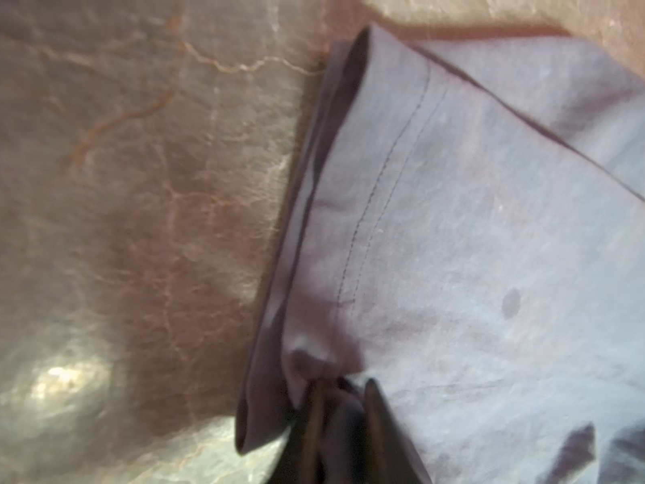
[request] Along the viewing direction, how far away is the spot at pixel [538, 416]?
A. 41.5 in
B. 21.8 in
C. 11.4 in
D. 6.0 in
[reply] D
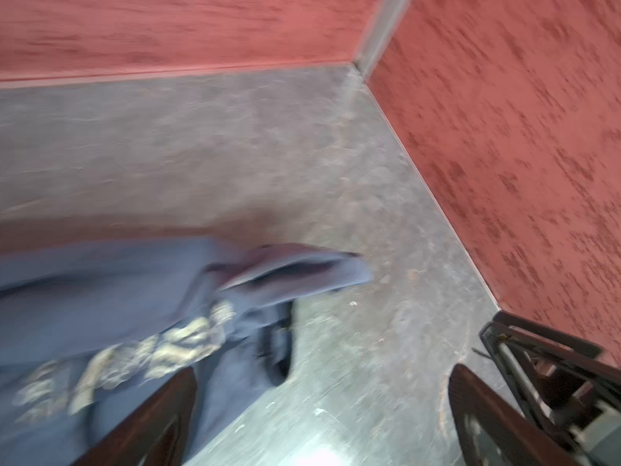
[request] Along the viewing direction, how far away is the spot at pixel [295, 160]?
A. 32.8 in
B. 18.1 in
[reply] B
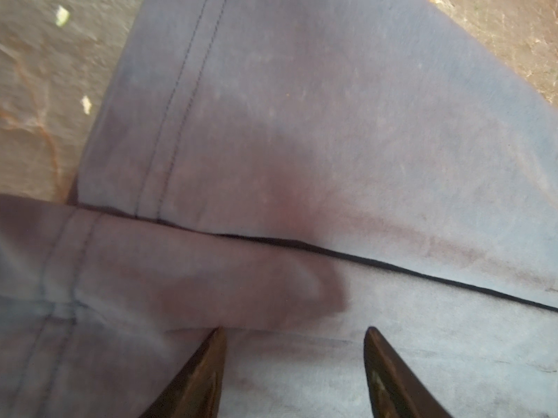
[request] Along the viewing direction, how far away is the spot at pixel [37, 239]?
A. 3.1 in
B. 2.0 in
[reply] A
